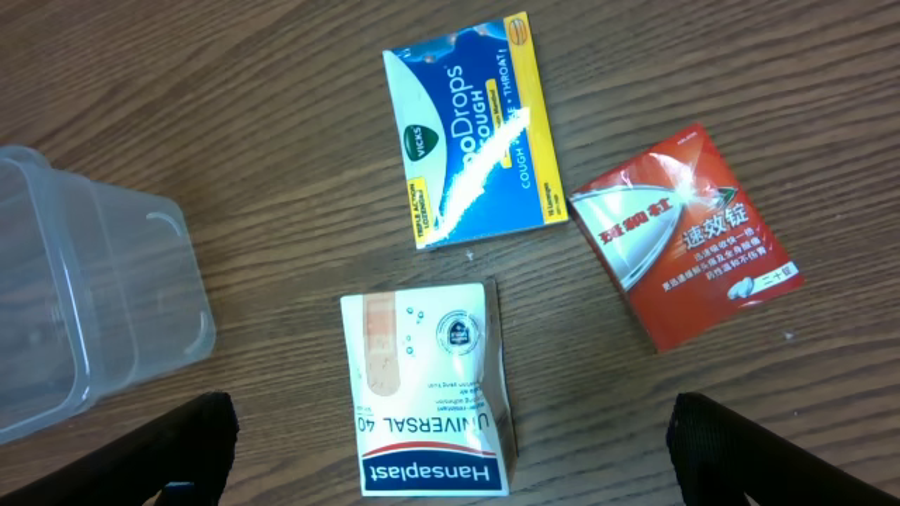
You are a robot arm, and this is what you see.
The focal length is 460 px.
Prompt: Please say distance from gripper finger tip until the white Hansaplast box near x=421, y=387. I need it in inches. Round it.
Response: 5 in

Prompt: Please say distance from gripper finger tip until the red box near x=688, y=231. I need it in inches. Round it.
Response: 7 in

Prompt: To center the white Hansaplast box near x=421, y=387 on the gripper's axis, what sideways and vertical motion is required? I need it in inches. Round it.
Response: 1 in left, 3 in down

